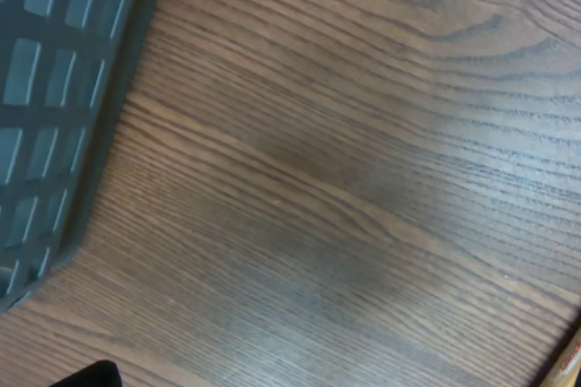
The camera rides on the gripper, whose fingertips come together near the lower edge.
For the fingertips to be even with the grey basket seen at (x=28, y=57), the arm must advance 10.7 cm.
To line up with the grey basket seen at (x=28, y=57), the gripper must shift left.
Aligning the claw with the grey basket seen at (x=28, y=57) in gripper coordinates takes 12.2 cm to the left and 6.2 cm up.
